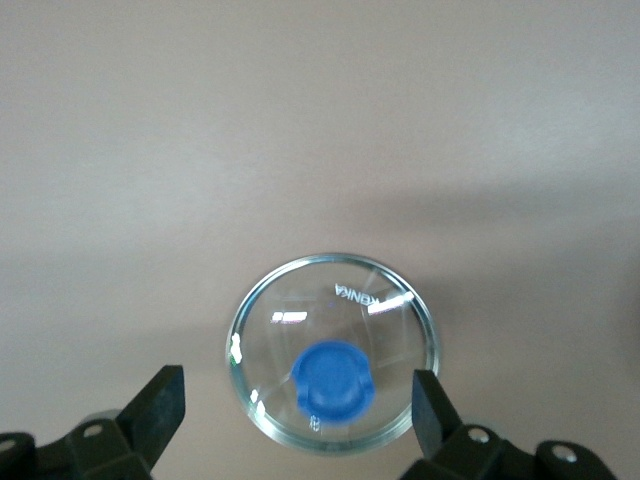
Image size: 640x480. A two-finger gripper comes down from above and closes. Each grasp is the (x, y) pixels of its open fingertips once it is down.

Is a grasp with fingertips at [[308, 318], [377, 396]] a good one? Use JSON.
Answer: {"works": true}

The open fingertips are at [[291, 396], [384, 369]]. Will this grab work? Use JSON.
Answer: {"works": true}

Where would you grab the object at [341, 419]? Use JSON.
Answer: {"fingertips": [[282, 367], [383, 367]]}

